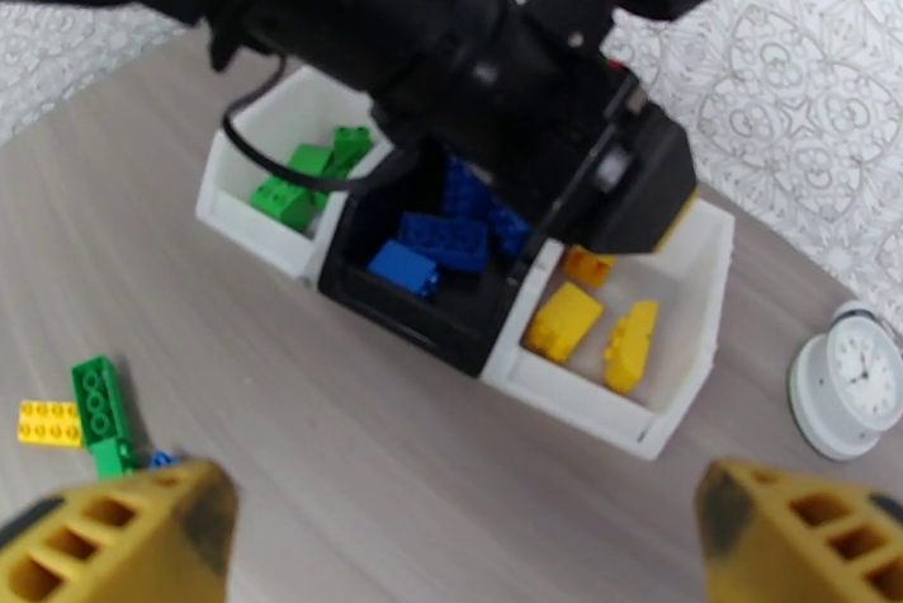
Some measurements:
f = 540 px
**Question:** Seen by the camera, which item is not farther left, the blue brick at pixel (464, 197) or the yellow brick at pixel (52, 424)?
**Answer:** the blue brick

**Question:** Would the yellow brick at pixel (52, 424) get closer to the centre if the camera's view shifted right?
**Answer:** no

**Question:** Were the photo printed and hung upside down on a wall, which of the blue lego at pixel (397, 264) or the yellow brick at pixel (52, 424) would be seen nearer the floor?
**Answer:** the blue lego

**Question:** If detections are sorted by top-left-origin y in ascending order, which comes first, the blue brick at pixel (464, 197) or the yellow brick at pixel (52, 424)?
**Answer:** the blue brick

